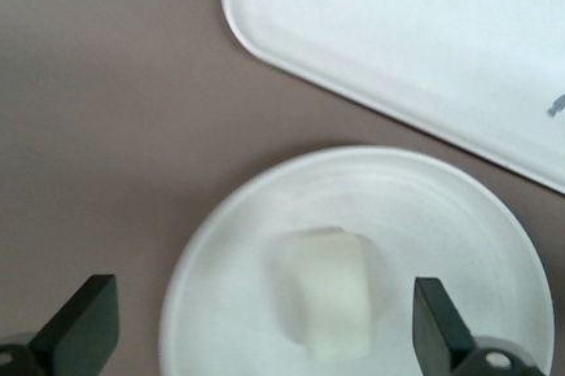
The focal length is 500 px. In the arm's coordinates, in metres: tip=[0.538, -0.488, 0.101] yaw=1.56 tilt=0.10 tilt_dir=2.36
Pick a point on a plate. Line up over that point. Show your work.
Plate: at (215, 319)
Going straight down, the gripper lands at: (264, 239)
Gap right in the picture ~ -0.025 m
Gap up in the picture ~ -0.039 m
Picture right, in the arm's axes = (cos(yaw), sin(yaw)) = (cos(1.56), sin(1.56)) = (0.011, 1.000)
Picture up, in the arm's axes = (-sin(yaw), cos(yaw)) = (-1.000, 0.011)
Move = gap right * picture right + gap up * picture up = -0.025 * (0.011, 1.000) + (-0.039) * (-1.000, 0.011) = (0.039, -0.025) m
Target = tip + move = (0.538, -0.488) + (0.039, -0.025) = (0.577, -0.513) m
Distance to move = sqrt(0.039**2 + (-0.025)**2) = 0.046 m
Already lined up (within 0.02 m)? 0.046 >= 0.02, so no
